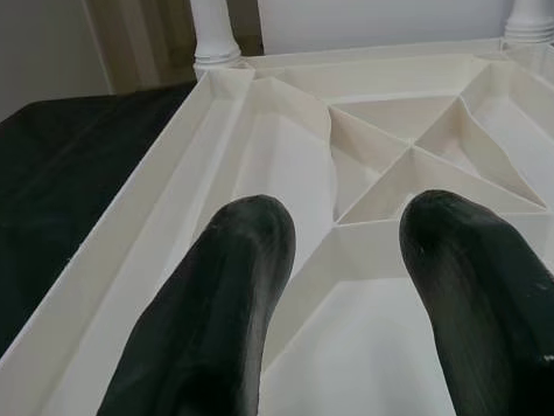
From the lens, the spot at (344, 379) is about 6.2 inches away.
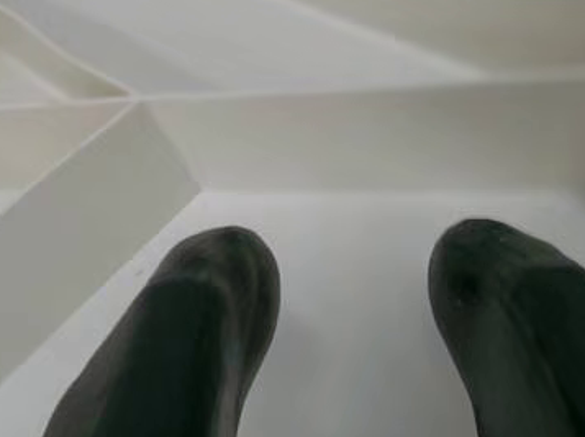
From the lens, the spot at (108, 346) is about 2.8 inches away.
